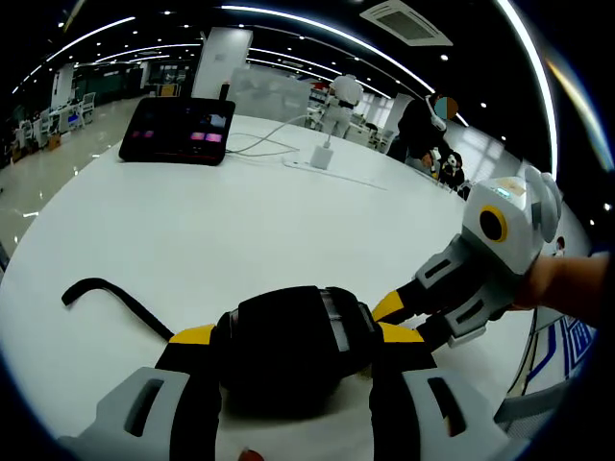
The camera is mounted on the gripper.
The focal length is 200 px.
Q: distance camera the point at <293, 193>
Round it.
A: About 34 cm from the camera.
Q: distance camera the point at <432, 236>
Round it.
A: About 40 cm from the camera.
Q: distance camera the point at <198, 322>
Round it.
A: About 13 cm from the camera.
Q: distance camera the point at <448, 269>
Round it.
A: About 14 cm from the camera.
